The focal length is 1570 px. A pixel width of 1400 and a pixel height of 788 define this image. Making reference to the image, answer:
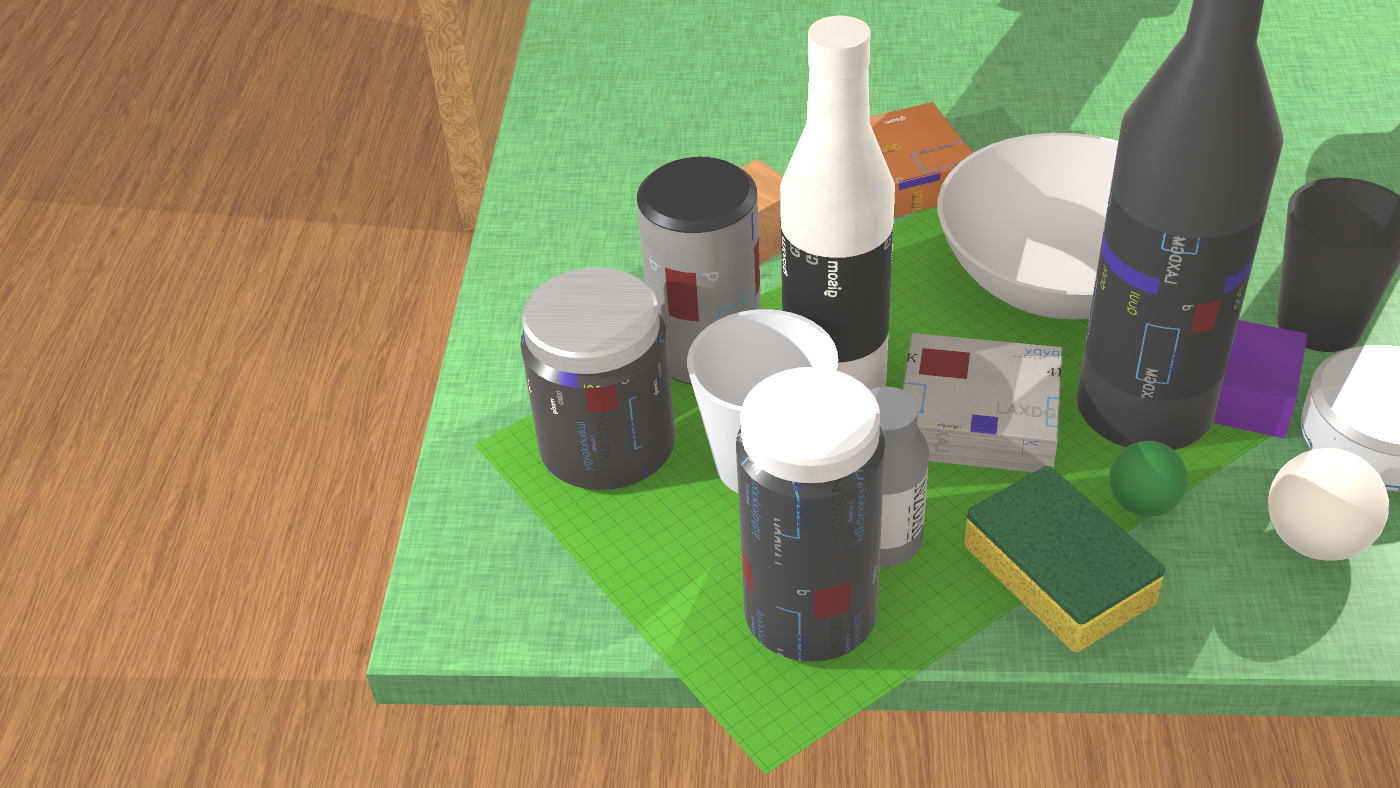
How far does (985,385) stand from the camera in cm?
86.7

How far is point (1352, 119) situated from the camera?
107.4 cm

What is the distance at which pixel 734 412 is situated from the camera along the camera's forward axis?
79.4cm

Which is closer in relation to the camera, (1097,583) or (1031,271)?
(1097,583)

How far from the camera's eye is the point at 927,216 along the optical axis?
1021mm

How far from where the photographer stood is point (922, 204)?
1022 millimetres

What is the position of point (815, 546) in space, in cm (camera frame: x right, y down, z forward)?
(5.2, 6.9, 70.6)

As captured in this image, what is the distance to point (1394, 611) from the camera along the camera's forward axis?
2.552 feet

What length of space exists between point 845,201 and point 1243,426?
266 millimetres

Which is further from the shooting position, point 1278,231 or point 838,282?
point 1278,231

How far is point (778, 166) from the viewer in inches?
42.09

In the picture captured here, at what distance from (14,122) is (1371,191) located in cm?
209.1

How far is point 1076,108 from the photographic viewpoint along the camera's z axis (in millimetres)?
1100

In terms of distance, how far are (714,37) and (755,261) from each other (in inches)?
14.71

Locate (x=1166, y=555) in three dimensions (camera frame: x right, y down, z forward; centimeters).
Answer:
(24.2, 8.4, 81.1)

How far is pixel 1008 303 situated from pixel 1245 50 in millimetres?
244

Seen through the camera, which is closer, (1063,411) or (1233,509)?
(1233,509)
